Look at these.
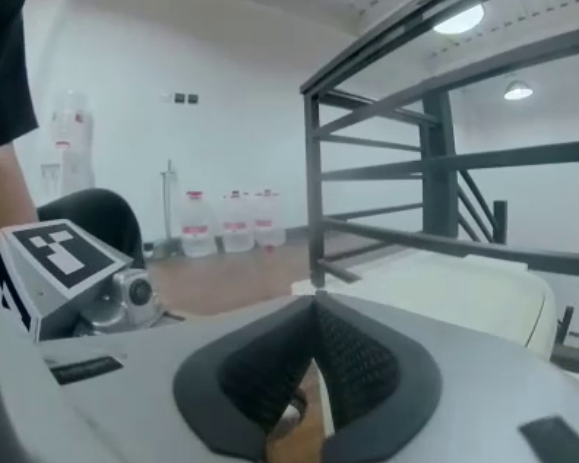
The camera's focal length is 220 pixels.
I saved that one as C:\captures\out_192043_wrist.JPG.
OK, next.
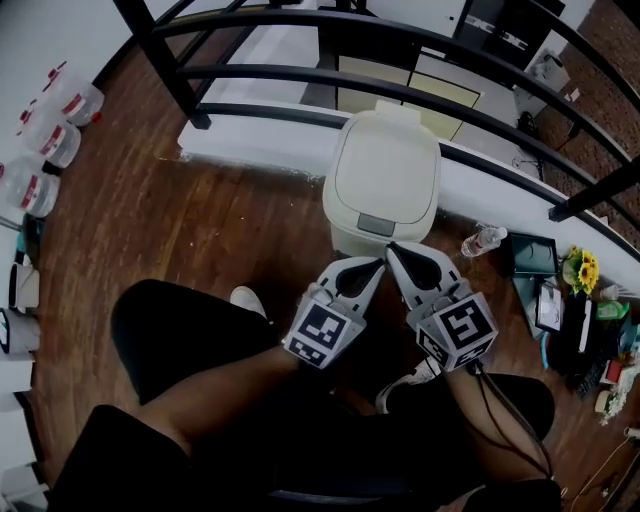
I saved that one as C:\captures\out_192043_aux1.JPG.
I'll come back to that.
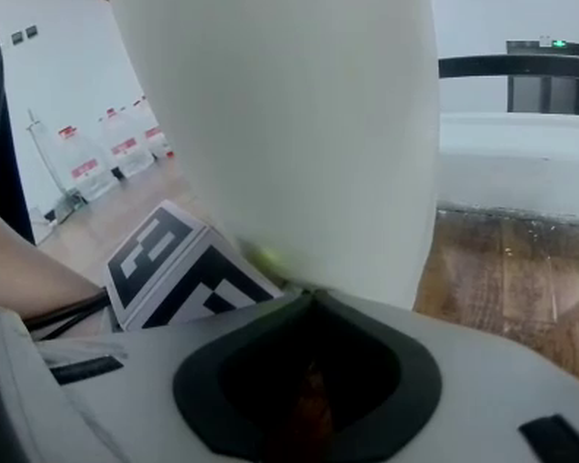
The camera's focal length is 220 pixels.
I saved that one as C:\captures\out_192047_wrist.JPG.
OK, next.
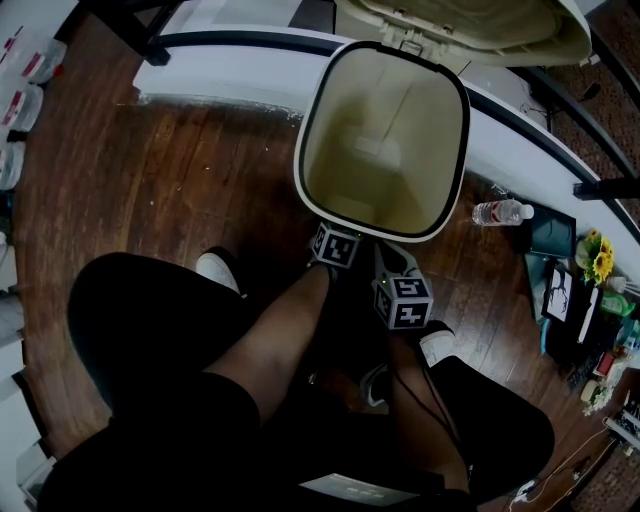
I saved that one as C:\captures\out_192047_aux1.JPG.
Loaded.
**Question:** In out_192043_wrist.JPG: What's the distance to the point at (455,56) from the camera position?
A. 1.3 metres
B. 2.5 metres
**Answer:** B

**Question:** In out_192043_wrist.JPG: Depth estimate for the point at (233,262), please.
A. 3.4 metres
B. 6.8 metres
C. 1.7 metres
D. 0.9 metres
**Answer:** C

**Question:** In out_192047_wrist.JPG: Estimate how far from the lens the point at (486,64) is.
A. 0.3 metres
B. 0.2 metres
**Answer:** B

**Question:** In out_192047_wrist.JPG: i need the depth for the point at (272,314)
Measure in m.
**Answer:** 0.1 metres

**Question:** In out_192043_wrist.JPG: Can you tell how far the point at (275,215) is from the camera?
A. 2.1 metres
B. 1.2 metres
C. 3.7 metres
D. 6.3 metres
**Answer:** A

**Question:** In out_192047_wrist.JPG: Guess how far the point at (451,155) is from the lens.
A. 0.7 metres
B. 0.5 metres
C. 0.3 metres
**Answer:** C

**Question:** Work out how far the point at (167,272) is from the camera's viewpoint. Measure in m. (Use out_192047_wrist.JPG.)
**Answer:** 0.1 metres

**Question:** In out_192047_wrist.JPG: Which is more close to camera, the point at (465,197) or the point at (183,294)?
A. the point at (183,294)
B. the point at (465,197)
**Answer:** A

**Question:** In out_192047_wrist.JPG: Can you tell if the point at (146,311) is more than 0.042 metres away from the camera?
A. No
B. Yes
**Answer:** B

